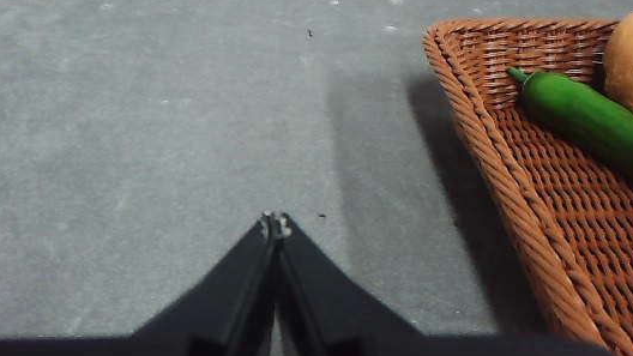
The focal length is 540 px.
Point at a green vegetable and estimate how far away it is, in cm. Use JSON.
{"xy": [562, 103], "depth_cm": 33.0}
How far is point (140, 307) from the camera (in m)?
0.250
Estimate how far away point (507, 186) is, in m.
0.227
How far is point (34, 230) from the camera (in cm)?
29.0
